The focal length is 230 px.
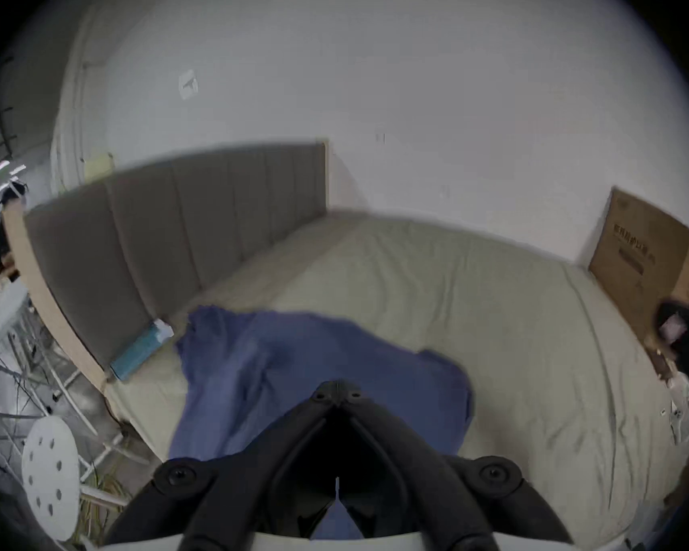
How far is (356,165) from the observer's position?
104.0 centimetres

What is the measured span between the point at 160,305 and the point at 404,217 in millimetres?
1044

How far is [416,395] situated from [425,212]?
932mm

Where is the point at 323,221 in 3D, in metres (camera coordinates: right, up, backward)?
(-0.091, 0.237, -0.977)

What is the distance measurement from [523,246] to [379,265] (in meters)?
0.826

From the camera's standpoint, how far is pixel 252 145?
0.569 meters

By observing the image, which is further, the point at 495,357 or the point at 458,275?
the point at 458,275

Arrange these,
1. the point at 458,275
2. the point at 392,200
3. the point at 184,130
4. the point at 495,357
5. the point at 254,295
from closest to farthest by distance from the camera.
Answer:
the point at 495,357 < the point at 254,295 < the point at 458,275 < the point at 392,200 < the point at 184,130

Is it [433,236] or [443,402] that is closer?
[443,402]

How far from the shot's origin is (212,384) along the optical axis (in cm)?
27.2

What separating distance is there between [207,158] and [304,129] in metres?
0.769

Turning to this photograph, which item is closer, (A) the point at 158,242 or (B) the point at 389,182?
(A) the point at 158,242

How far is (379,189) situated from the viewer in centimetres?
106.3

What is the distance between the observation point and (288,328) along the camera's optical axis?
38.2 centimetres

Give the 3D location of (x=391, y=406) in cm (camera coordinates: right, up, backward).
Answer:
(6.6, -17.9, -27.6)

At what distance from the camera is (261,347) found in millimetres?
319

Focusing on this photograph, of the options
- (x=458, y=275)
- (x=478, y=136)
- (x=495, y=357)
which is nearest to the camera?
(x=495, y=357)

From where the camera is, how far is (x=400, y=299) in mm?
497

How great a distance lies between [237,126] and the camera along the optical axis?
110.9 cm

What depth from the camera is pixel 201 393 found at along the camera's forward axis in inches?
10.23

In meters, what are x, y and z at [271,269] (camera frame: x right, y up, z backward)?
(-0.197, 0.016, -0.598)

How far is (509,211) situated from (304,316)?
40.94 inches

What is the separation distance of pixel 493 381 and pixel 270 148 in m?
0.830
